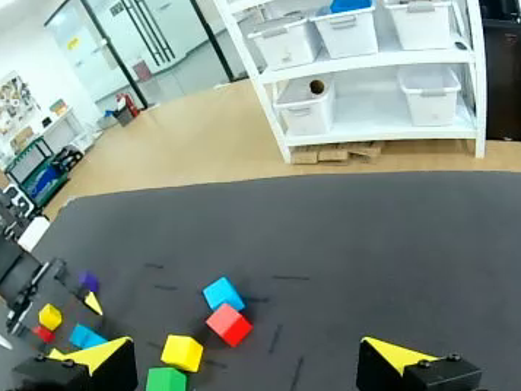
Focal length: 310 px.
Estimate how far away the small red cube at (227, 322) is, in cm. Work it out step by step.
Actual span ≈ 3.9 cm
Edge pixels: (215, 310), (242, 337)
Span in the image = √((242 − 215)² + (337 − 310)²) = 38 px
Depth = focal length × actual span / span in the image = 310 × 3.9 / 38 = 31.8 cm
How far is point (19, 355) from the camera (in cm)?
44.5
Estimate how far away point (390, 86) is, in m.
1.603
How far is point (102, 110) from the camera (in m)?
4.243
